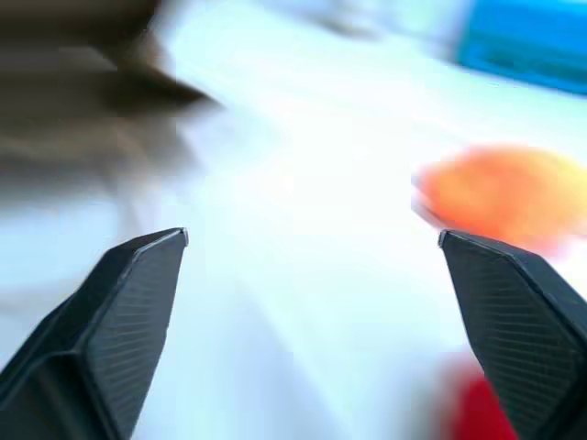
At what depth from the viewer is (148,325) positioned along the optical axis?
74mm

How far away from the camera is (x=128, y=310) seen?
0.066 metres

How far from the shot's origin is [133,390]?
0.068 metres

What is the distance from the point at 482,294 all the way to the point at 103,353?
0.251 feet

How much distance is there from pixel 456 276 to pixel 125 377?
8.1 centimetres

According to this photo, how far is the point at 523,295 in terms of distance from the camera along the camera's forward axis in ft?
0.217

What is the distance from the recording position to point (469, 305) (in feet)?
0.287

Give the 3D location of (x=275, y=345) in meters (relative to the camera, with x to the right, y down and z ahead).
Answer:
(-0.006, 0.054, 0.157)

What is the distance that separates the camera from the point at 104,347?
0.059 m

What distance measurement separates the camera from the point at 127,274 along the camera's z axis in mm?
67

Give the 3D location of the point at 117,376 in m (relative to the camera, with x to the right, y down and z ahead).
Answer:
(-0.030, 0.027, 0.062)

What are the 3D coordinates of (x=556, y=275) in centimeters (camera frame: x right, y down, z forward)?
(5.0, 1.0, 6.8)

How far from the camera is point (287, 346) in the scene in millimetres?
157

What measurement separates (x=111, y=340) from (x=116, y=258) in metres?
0.020

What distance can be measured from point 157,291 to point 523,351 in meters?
0.074

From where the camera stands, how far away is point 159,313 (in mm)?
81

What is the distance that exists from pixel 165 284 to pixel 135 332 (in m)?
0.019

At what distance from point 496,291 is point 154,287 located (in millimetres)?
72
